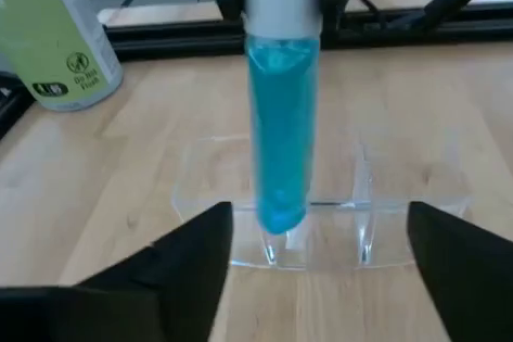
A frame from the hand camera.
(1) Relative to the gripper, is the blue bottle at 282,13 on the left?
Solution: Yes
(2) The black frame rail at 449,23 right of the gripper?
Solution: Yes
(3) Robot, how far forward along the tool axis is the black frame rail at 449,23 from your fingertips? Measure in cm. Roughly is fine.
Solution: 39 cm
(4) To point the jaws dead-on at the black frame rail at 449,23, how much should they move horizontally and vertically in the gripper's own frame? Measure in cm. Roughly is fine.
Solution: Right 20 cm / up 6 cm
